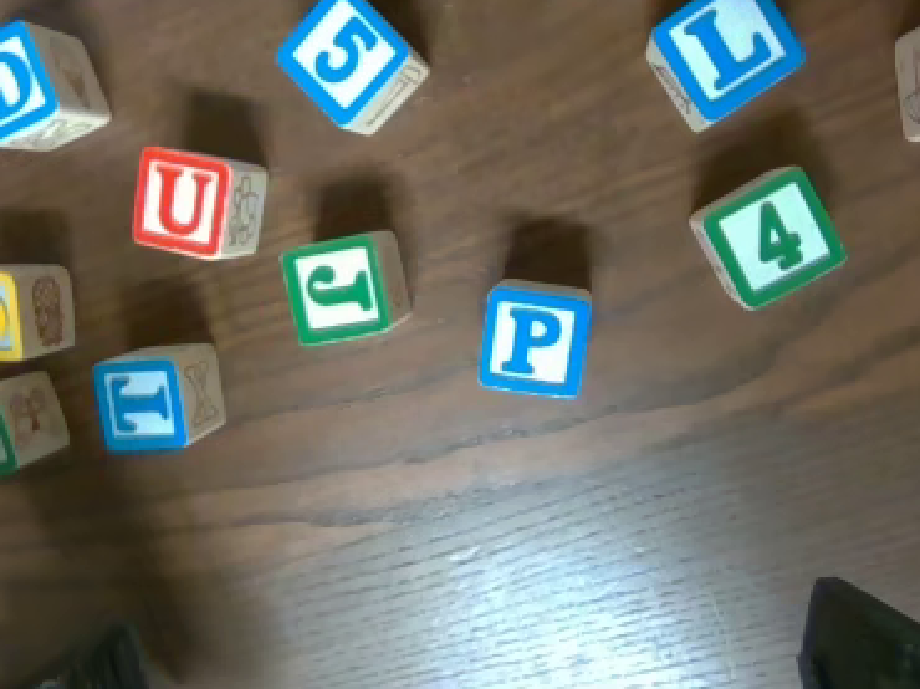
Would a robot be mistaken if it reported that the yellow-faced cube at 6,309 appears right of the red-faced cube at 200,190 in the camera image?
Answer: Yes
If one arm comes in from the left edge of the photo and another from the right, which arm is farther from the yellow-faced cube at 6,309, left or right?
Answer: Right
If you crop this photo a little at a time from the bottom edge, which of the red-faced cube at 200,190 or the yellow-faced cube at 6,309 gets cut off first?
Answer: The yellow-faced cube
After a quarter turn counterclockwise, is the red-faced cube at 200,190 below or above the blue cube at 538,314?
Answer: Below
